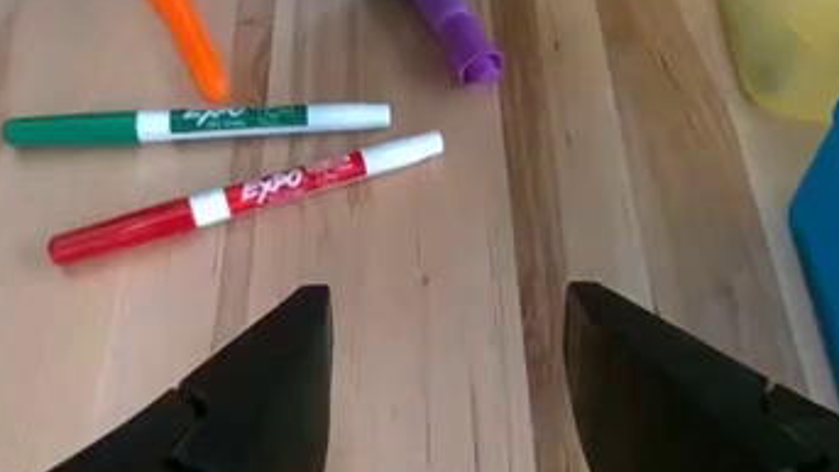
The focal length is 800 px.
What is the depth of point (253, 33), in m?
0.32
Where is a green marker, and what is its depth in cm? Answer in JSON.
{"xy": [196, 125], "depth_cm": 28.3}
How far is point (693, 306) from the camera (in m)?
0.26
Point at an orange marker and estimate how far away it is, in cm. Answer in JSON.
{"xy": [179, 15], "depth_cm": 31.2}
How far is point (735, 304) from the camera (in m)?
0.26
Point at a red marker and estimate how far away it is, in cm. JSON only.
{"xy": [245, 196], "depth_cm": 26.7}
